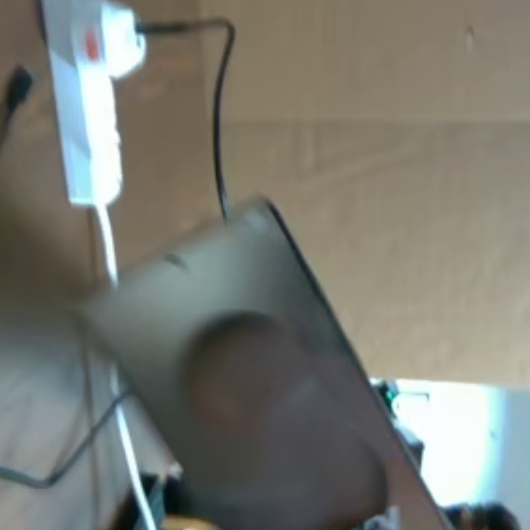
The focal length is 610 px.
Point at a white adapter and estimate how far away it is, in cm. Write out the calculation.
Pixel: (92, 40)
Opposite edges: (51, 65), (145, 51)
Size in the image = sqrt((145 - 51)^2 + (65 - 51)^2) = 95 px
Physical size: about 7.0 cm
Depth = focal length * physical size / size in the image = 610 * 7.0 / 95 = 44.9 cm
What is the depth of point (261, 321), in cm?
21.9
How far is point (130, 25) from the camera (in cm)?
44.8
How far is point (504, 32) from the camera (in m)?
0.807
